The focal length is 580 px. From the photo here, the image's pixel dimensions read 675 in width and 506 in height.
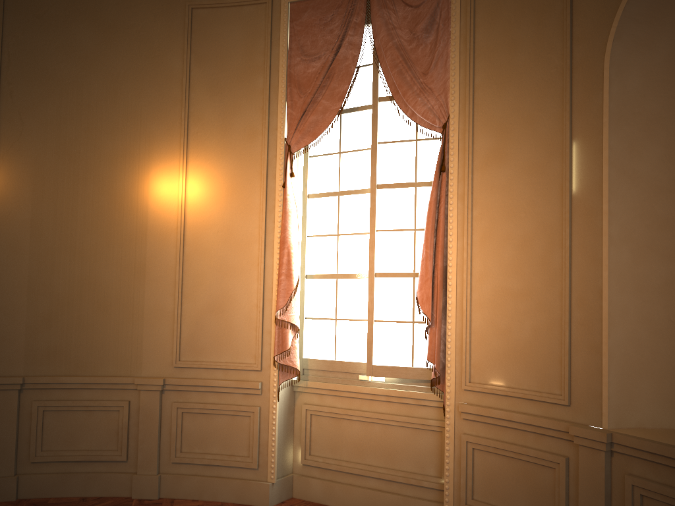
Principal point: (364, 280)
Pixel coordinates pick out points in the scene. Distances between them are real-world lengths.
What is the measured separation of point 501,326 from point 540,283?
13.8 inches

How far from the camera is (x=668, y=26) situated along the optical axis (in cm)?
289

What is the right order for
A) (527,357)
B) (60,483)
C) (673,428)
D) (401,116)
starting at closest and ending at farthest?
(673,428)
(527,357)
(401,116)
(60,483)

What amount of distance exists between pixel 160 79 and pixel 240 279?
5.55ft

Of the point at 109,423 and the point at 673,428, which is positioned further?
the point at 109,423

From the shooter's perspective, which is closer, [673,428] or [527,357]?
[673,428]

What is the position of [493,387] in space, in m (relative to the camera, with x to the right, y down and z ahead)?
(0.74, 0.62, 3.36)

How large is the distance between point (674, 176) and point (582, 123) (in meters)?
0.52

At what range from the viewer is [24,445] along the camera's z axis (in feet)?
14.1

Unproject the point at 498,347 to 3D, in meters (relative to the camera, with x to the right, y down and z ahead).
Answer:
(0.77, 0.39, 3.37)

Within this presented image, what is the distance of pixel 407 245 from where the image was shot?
401cm

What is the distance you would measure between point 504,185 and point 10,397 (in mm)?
3767

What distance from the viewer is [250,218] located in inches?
173

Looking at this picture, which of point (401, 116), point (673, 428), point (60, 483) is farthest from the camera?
point (60, 483)

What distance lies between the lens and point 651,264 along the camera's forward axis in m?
2.90

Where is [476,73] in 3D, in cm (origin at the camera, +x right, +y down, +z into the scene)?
(68, -126, 357)

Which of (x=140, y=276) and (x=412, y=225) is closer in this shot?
(x=412, y=225)

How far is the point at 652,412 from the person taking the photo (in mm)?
2861

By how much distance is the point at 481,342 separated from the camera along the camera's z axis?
3.45m

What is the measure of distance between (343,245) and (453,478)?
1.81m

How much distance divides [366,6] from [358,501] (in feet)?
11.5

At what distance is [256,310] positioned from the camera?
4.33 m

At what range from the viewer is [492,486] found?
3352 millimetres
